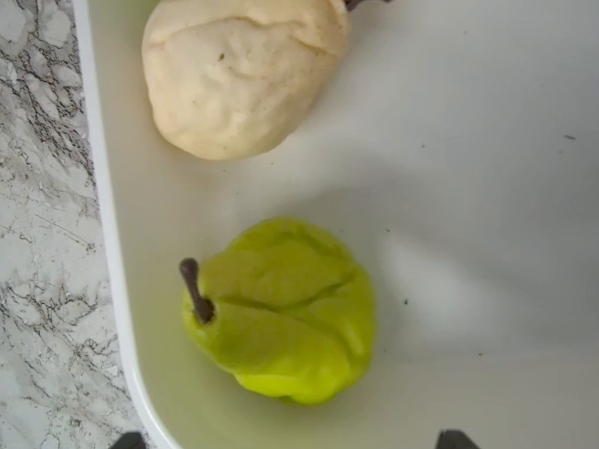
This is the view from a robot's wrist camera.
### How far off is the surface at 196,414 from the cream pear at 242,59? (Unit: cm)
12

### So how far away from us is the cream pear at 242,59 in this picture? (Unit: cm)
13

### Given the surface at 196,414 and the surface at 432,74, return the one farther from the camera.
surface at 432,74

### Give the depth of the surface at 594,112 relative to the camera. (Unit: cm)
16

